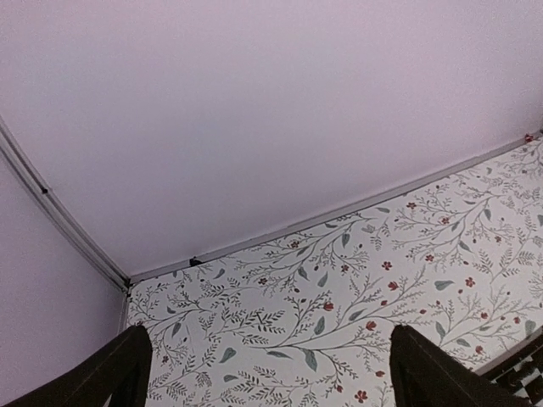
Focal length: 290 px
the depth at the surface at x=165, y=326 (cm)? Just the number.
47.3
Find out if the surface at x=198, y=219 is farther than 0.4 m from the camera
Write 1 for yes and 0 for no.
1
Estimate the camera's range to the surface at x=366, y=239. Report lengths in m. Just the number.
0.489
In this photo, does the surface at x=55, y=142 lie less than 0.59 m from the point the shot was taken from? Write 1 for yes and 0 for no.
1
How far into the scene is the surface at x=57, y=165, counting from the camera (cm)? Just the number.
42.6
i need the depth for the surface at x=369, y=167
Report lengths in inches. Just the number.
21.2
